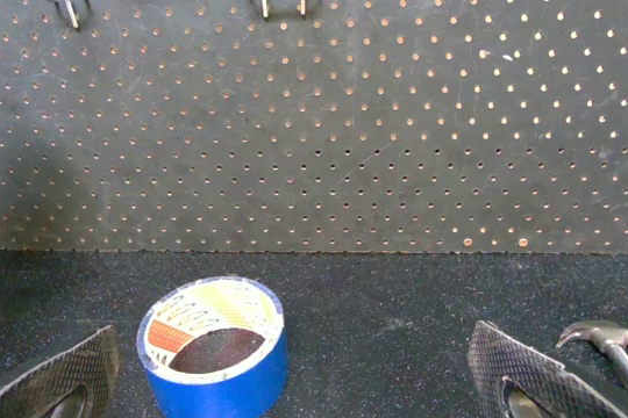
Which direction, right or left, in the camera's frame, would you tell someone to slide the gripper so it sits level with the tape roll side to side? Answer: left
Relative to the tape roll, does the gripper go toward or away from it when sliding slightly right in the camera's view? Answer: away from
